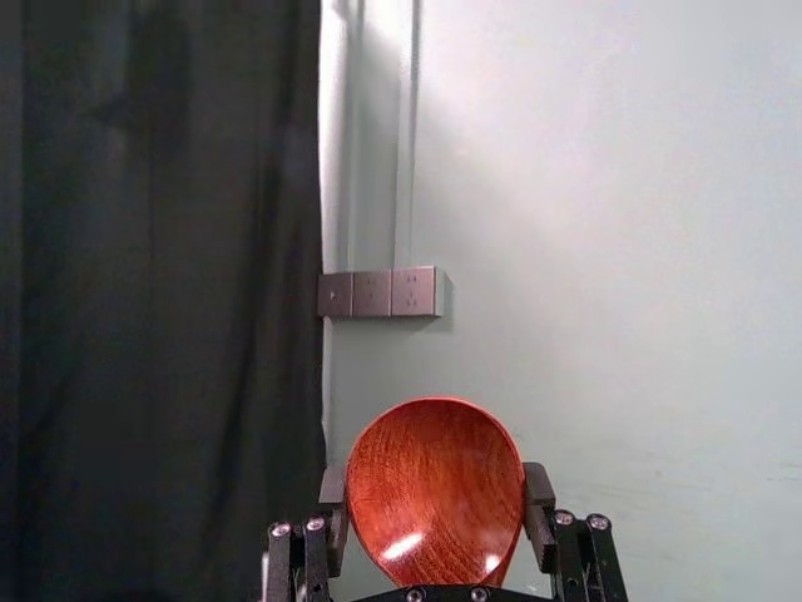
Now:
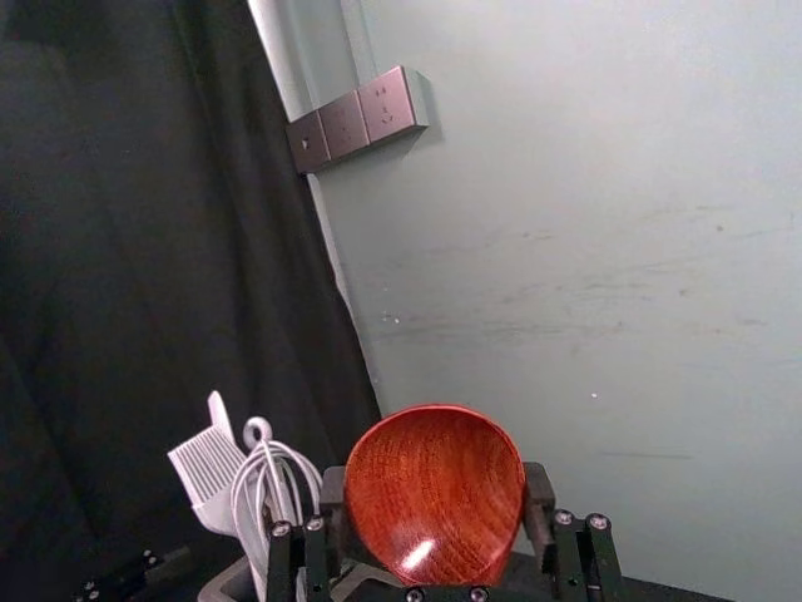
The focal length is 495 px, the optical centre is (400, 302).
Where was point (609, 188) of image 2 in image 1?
[576, 415]
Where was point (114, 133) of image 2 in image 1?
[180, 247]
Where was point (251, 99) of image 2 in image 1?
[298, 245]
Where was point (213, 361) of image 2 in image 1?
[190, 466]
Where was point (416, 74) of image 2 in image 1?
[444, 275]
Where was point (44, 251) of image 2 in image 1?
[84, 333]
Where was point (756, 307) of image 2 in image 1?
[674, 549]
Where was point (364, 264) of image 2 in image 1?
[351, 408]
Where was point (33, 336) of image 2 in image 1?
[42, 408]
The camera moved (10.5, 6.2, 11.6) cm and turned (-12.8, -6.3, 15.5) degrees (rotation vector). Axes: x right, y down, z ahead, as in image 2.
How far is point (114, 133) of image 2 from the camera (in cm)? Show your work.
Same point in image 1: (180, 247)
Lens distortion: small
Corrected for the turn = (180, 247) rotated by (12.8, 6.3, -15.5) degrees = (214, 191)
Disparity in x = 214 - 114 = 100 px
Pixels from centre = 214 - 400 = -186 px
Depth = (focal length · move right - pixels from centre · move ahead) / disparity = (495 · 10.5 - (-186) · 11.6) / 100 = (5197.5 - (-2157.6)) / 100 = 7355.1 / 100 = 73.6 cm
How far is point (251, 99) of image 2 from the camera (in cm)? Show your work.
Same point in image 1: (298, 245)
Lens distortion: small
Corrected for the turn = (298, 245) rotated by (12.8, 6.3, -15.5) degrees = (323, 155)
Disparity in x = 323 - 251 = 72 px
Pixels from centre = 323 - 400 = -77 px
Depth = (focal length · move right - pixels from centre · move ahead) / disparity = (495 · 10.5 - (-77) · 11.6) / 72 = (5197.5 - (-893.2)) / 72 = 6090.7 / 72 = 84.6 cm
